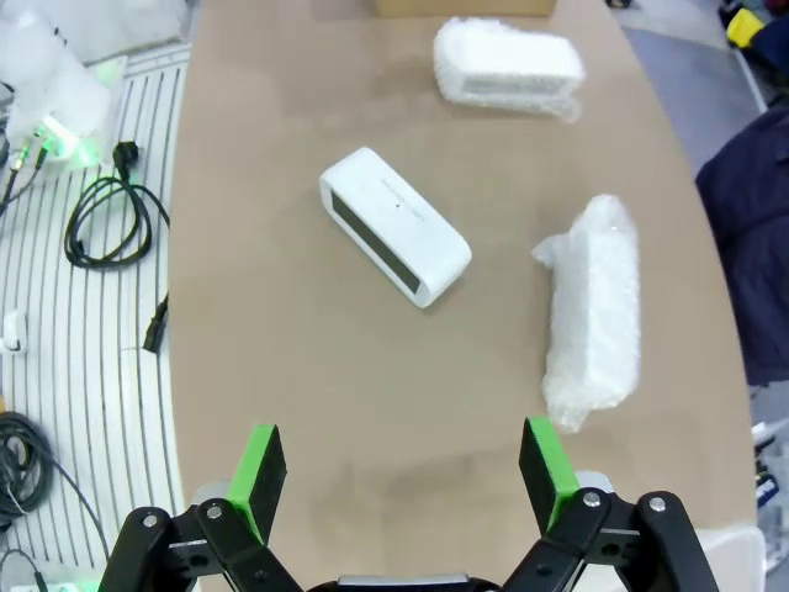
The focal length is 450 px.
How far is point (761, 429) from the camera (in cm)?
116.2
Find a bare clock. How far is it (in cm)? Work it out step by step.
Position in the image: (395, 241)
Opposite edges: (335, 163), (450, 284)
Apparent size = √((450 - 335)² + (284 - 163)²) = 167 px
Actual size ≈ 13.5 cm
Depth = focal length · actual size / apparent size = 450 · 13.5 / 167 = 36.4 cm
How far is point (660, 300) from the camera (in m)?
0.413
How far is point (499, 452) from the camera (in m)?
0.372
